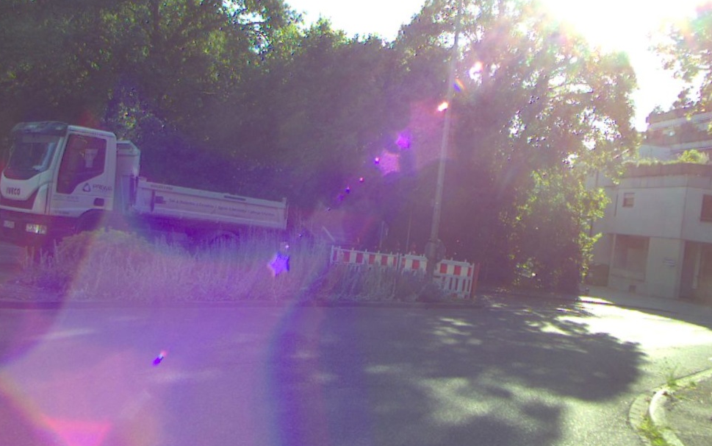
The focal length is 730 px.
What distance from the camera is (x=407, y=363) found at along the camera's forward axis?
30.4 feet

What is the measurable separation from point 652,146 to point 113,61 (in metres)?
37.9

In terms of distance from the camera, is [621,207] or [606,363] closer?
[606,363]

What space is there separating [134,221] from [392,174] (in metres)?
12.9

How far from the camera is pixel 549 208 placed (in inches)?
1169

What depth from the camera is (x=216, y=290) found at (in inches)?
474

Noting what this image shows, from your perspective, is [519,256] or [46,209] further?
[519,256]

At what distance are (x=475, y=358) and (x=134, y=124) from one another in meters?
17.9

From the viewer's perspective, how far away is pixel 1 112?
26856 millimetres

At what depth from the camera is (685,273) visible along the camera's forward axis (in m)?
41.9

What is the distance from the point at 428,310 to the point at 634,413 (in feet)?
28.1

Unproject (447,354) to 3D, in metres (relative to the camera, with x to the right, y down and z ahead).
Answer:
(1.31, 1.84, 10.67)

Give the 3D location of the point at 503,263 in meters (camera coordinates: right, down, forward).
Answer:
(6.34, 1.71, 31.86)

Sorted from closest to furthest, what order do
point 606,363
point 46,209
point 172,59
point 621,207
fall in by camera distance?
point 606,363
point 46,209
point 172,59
point 621,207

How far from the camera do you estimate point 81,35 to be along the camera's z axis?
2396 centimetres

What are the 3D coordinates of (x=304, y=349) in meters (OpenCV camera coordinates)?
(-0.65, 1.53, 9.05)

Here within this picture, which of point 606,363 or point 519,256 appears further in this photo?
point 519,256

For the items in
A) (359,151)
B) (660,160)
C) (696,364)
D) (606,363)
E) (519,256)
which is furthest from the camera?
(660,160)

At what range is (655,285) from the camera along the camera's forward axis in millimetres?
42404

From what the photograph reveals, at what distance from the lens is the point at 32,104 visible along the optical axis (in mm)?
26074

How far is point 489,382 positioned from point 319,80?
17913 millimetres

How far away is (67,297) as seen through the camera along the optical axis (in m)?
9.83

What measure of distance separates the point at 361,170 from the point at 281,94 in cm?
376
